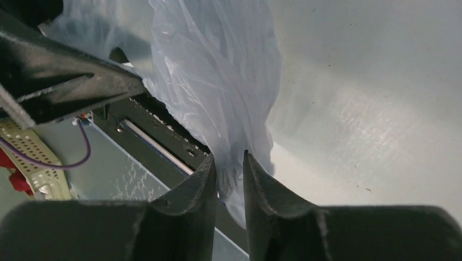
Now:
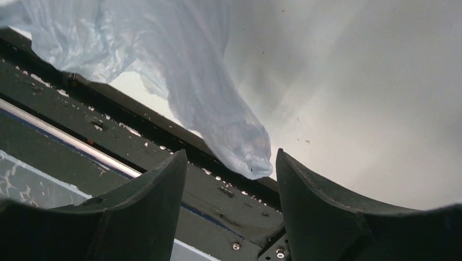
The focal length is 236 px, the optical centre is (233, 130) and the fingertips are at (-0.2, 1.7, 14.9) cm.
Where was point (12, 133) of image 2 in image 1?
[144, 152]
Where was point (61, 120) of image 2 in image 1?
[170, 146]
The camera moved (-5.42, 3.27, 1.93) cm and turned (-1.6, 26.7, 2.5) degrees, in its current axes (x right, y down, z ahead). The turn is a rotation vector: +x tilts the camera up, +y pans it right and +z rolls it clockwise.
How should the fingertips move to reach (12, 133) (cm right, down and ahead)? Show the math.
Same point in image 1: (144, 152)
Lens distortion: small, but the point shifts too little to triangulate reliably
Depth by eye ~ 26.1 cm
Right of the camera ~ -24.7 cm
Down from the camera ~ 0.3 cm
From the fingertips = (right, down, depth) - fingertips = (-24.7, 0.3, 26.1) - (-0.2, 1.7, 14.9) = (-24.5, -1.4, 11.2) cm
Between the fingers? no
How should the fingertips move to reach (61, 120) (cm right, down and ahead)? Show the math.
Same point in image 1: (170, 146)
Lens distortion: small
Without the rotation = (170, 146) rotated by (1.6, -26.7, -2.5) degrees = (24, 149)
Shift in x = 24 - 61 = -37 px
Pixels from centre = 24 - 233 = -209 px
Depth = (focal length * move right - pixels from centre * move ahead) / shift = (236 * (-5.42) - (-209) * 1.93) / (-37) = (-1279.12 - (-403.37)) / (-37) = -875.75 / (-37) = 23.7 cm
Right of the camera ~ -17.5 cm
Down from the camera ~ -1.0 cm
From the fingertips = (right, down, depth) - fingertips = (-17.5, -1.0, 23.7) - (-0.2, 1.7, 14.9) = (-17.3, -2.7, 8.8) cm
Between the fingers? no
